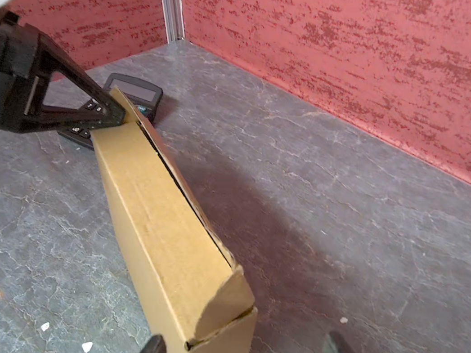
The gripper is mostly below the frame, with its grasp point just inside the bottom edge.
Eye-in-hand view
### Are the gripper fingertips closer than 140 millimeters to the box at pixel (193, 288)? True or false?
true

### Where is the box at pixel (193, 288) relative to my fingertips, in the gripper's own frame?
24 millimeters left, 35 millimeters down, 59 millimeters forward

